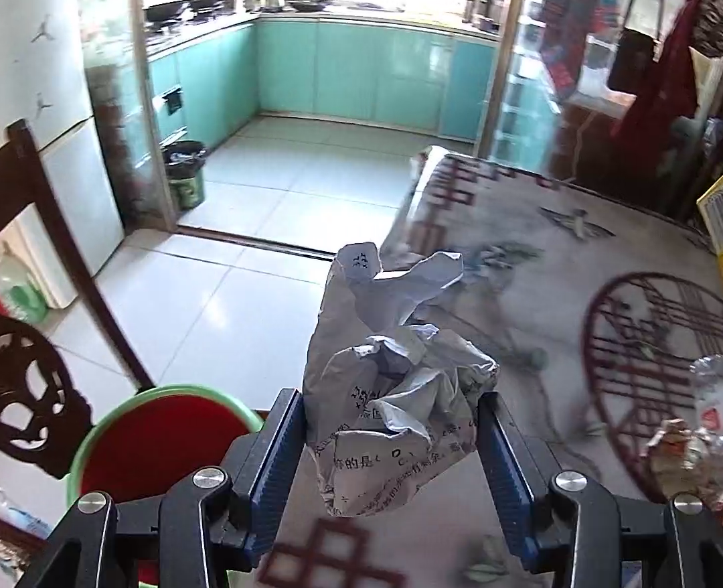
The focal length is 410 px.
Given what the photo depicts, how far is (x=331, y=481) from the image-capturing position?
107 mm

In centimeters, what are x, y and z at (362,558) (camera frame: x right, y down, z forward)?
(-0.2, 19.2, 25.6)

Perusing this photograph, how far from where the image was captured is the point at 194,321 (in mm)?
1374

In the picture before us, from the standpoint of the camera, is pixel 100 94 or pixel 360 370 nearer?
pixel 360 370

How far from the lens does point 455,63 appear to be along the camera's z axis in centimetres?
212.9

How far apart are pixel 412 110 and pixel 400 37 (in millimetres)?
498

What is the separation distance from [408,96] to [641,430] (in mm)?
2500

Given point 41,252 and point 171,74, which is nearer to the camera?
point 41,252

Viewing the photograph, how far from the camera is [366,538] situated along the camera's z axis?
0.27 metres

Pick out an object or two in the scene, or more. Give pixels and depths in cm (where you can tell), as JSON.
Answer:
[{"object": "patterned tablecloth", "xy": [552, 268], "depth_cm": 50.1}, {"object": "white fridge", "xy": [23, 94]}, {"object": "black kitchen bin", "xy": [185, 171], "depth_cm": 172.5}]

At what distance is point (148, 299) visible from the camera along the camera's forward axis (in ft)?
4.71

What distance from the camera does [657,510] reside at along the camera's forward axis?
59mm

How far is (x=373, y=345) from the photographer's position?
4.52 inches

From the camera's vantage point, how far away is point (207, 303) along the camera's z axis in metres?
1.44

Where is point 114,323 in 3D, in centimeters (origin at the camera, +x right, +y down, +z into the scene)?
(-36.5, 4.4, 53.0)

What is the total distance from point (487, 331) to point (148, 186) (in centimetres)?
168.7

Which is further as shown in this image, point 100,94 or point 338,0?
point 338,0

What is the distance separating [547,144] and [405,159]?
1252mm
